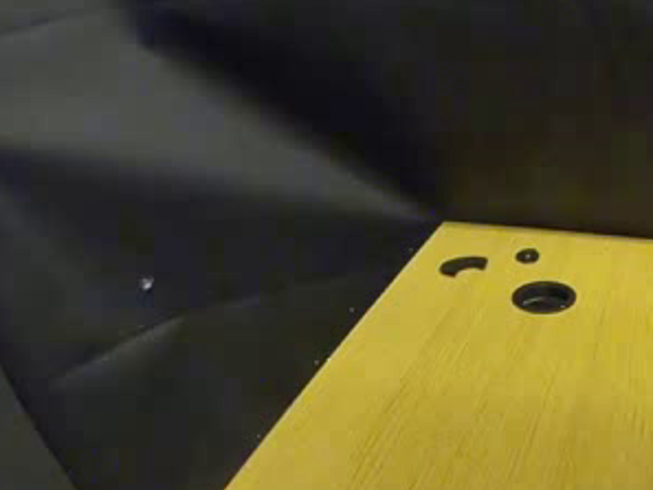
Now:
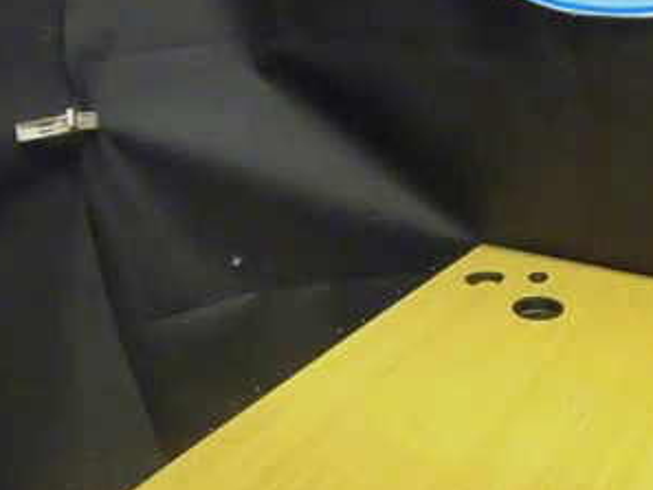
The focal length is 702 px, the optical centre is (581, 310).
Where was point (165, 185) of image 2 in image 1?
[46, 202]
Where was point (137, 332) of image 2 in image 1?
[45, 395]
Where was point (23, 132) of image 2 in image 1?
out of view
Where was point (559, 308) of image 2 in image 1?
[569, 293]
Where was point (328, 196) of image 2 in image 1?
[253, 189]
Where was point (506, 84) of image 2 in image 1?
[483, 22]
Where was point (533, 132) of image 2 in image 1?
[520, 82]
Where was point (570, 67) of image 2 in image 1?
out of view
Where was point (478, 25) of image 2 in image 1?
out of view
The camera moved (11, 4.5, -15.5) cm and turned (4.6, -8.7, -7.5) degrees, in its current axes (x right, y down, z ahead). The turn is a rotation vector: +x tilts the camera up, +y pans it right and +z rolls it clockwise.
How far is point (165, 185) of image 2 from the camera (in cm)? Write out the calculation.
Match in image 1: (46, 202)
Lens distortion: too large to triangulate
Depth by eye: about 72.6 cm
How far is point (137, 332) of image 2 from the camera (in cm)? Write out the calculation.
Match in image 1: (45, 395)
Lens distortion: too large to triangulate
Depth by eye: about 75.7 cm
